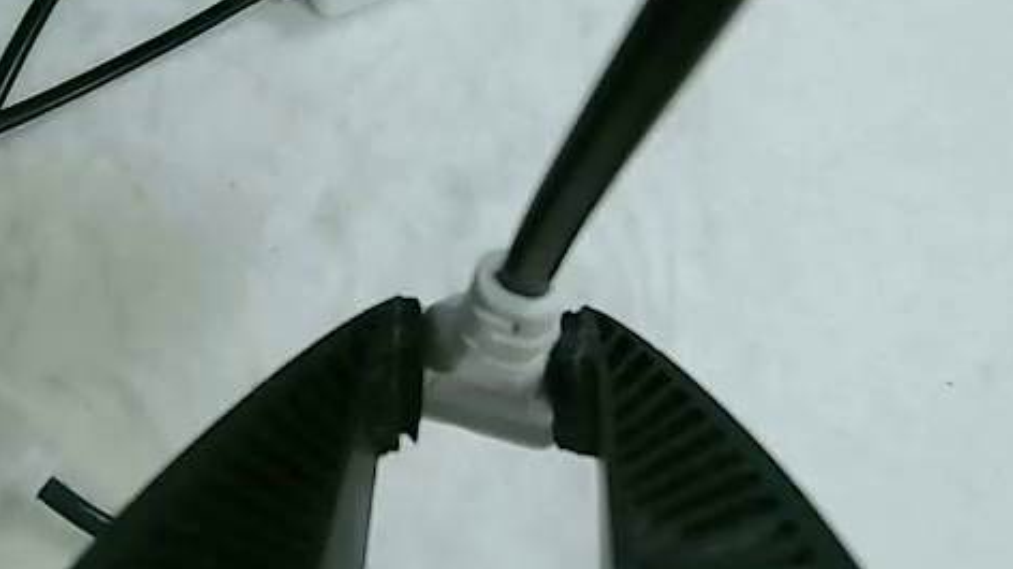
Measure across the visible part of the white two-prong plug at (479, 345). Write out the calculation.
Physical size ≈ 1.6 cm
Endpoints: (428, 342), (550, 351)
Size in the image = √((550 − 428)² + (351 − 342)²) = 122 px
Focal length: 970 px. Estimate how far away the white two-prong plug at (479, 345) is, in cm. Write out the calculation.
Depth = focal length × physical size / size in the image = 970 × 1.6 / 122 = 12.7 cm
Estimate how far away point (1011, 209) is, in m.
0.285
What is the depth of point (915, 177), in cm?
28.4
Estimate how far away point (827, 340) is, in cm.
26.5
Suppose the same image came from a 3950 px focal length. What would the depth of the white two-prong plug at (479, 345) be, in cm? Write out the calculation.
Depth = focal length × physical size / size in the image = 3950 × 1.6 / 122 = 51.8 cm
